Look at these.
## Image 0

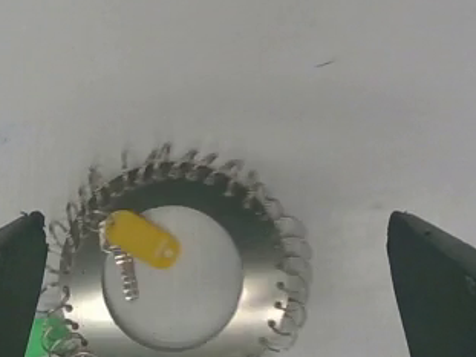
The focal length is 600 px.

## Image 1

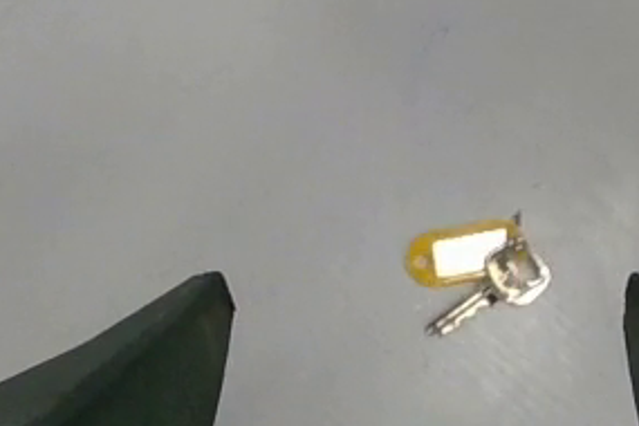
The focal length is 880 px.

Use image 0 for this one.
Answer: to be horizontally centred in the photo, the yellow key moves right.
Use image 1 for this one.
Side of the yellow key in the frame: right.
